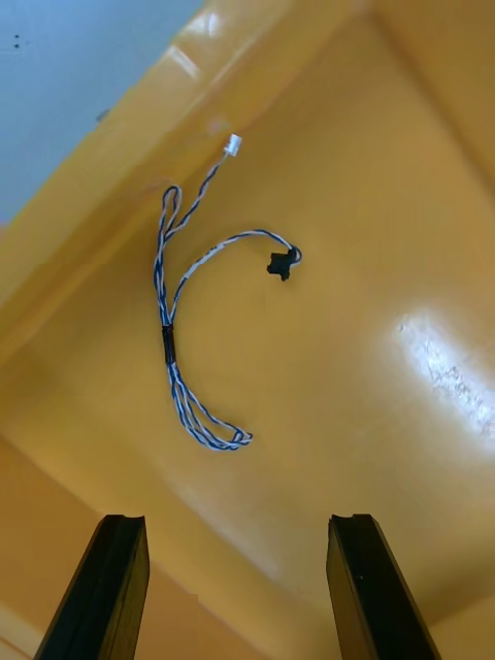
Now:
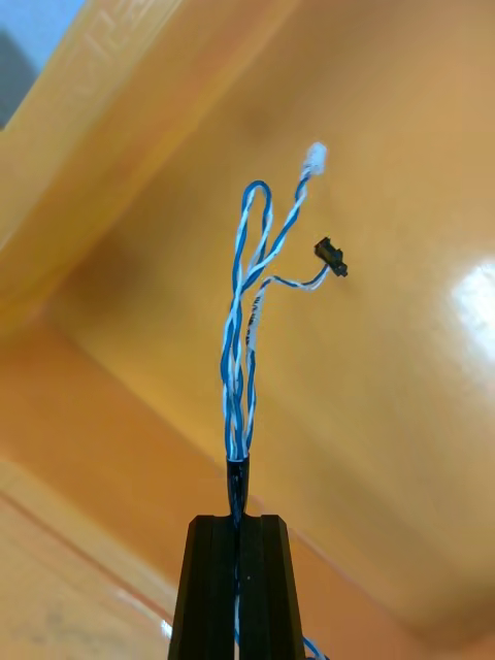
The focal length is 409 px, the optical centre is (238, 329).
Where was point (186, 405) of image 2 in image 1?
[87, 482]
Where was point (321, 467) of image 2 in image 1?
[201, 534]
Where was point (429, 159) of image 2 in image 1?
[271, 306]
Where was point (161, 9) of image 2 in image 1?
[38, 255]
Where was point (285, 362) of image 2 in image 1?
[168, 449]
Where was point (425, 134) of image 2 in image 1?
[267, 289]
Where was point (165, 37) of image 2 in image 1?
[43, 267]
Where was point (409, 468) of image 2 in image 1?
[273, 535]
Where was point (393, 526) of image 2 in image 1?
[264, 582]
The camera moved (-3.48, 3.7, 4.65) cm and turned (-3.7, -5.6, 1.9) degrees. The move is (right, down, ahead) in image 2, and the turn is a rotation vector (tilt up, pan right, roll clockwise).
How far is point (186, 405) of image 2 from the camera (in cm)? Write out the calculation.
Match in image 1: (87, 482)
Lens distortion: small
Without the rotation = (87, 482) rotated by (3.7, 5.6, -1.9) degrees = (138, 453)
Shift in x = 138 - 186 = -48 px
Pixels from centre = 138 - 238 = -100 px
Depth = (focal length * move right - pixels from centre * move ahead) / shift = (409 * (-3.48) - (-100) * 4.65) / (-48) = (-1423.32 - (-465)) / (-48) = -958.32 / (-48) = 20.0 cm
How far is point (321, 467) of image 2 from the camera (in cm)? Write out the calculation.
Match in image 1: (201, 534)
Lens distortion: small
Without the rotation = (201, 534) rotated by (3.7, 5.6, -1.9) degrees = (248, 502)
Shift in x = 248 - 321 = -73 px
Pixels from centre = 248 - 238 = 10 px
Depth = (focal length * move right - pixels from centre * move ahead) / shift = (409 * (-3.48) - 10 * 4.65) / (-73) = (-1423.32 - 46.5) / (-73) = -1469.82 / (-73) = 20.1 cm
